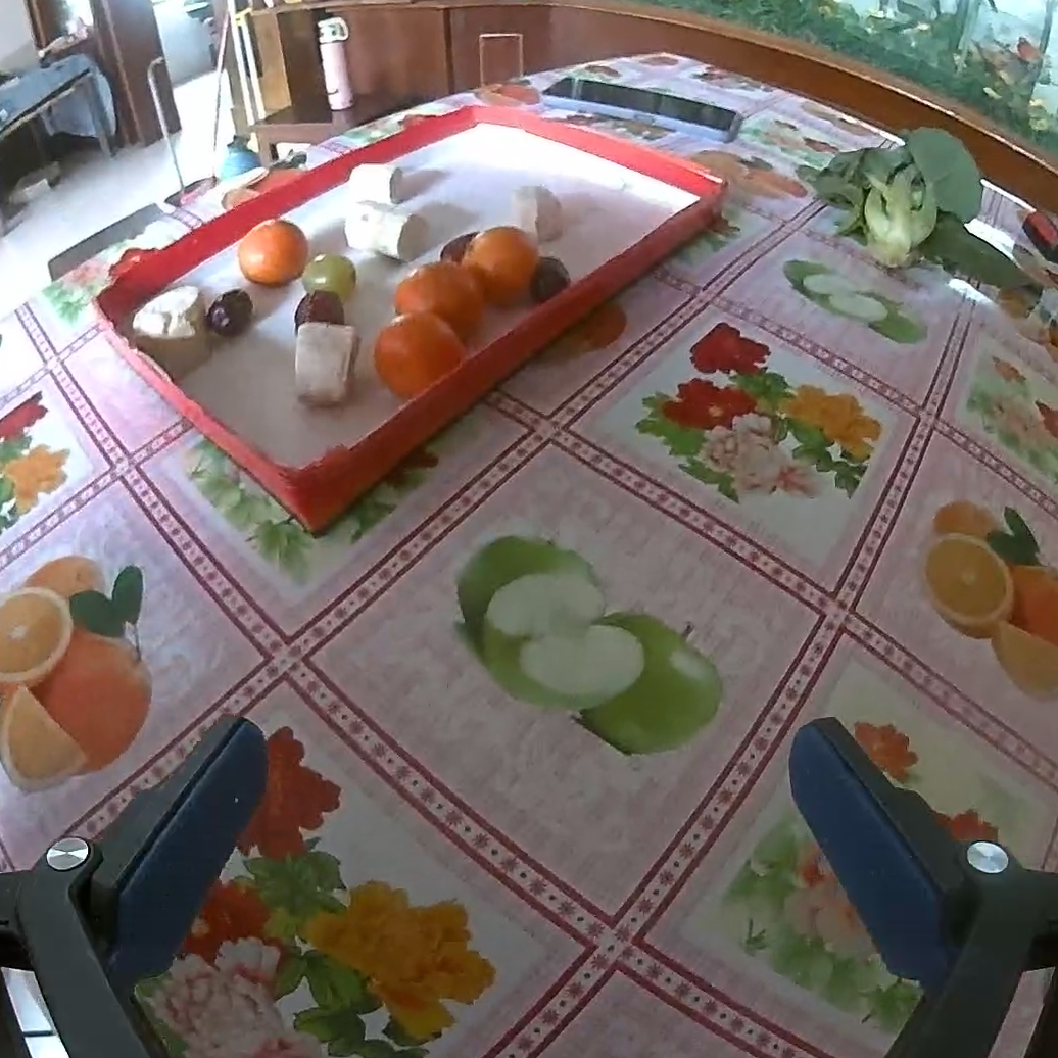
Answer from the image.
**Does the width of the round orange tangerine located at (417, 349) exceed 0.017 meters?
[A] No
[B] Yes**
B

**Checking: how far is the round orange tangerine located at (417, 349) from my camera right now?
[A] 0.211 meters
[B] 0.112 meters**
A

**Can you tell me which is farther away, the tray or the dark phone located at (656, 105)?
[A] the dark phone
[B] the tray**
A

